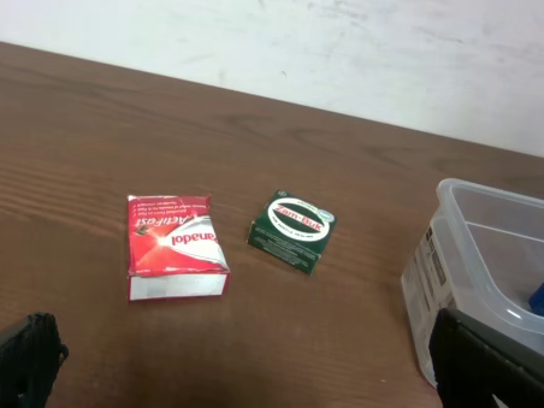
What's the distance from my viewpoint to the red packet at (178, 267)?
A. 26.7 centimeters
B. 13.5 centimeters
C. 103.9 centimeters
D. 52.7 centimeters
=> A
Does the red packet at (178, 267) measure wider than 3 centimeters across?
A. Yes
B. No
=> A
